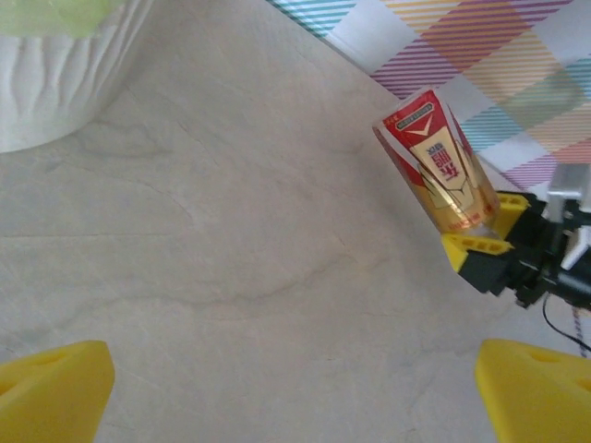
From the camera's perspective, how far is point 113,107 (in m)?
0.273

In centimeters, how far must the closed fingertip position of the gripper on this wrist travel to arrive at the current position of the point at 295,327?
22.8

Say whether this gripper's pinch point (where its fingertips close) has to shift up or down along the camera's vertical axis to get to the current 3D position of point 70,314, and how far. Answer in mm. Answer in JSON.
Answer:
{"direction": "down", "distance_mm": 21}

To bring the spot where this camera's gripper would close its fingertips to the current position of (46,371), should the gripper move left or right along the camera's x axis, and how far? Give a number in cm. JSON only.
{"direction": "left", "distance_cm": 5.0}

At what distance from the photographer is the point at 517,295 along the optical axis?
34.2cm

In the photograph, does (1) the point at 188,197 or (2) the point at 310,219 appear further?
(2) the point at 310,219

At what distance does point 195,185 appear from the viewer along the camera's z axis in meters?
0.296

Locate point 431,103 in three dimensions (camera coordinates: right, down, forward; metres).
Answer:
(0.128, -0.107, 0.325)

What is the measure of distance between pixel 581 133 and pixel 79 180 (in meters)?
0.687

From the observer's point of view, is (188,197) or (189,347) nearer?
(189,347)

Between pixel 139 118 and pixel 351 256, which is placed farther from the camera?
pixel 351 256

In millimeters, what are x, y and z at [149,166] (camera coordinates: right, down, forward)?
(-108, -43, 277)

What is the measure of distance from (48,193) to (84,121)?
0.181 ft

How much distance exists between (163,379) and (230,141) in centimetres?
20.1

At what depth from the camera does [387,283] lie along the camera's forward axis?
0.398 meters

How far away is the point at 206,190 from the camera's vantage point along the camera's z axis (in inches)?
11.81

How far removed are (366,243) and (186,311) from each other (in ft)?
0.693

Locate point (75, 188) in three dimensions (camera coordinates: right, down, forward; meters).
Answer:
(-0.145, -0.023, 0.243)

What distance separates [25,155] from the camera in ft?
0.757

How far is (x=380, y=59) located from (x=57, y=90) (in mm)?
408

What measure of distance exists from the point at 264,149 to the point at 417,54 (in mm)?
268

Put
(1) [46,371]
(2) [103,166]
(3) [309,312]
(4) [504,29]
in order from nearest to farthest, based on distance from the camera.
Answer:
(1) [46,371] → (2) [103,166] → (3) [309,312] → (4) [504,29]

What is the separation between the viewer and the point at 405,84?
51.1 cm

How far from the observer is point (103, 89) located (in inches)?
8.74

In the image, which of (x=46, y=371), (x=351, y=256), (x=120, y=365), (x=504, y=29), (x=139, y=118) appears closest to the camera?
(x=46, y=371)

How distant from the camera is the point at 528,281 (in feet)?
1.080

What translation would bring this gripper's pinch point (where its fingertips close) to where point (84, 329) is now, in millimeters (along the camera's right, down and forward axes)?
(-129, 31, 131)
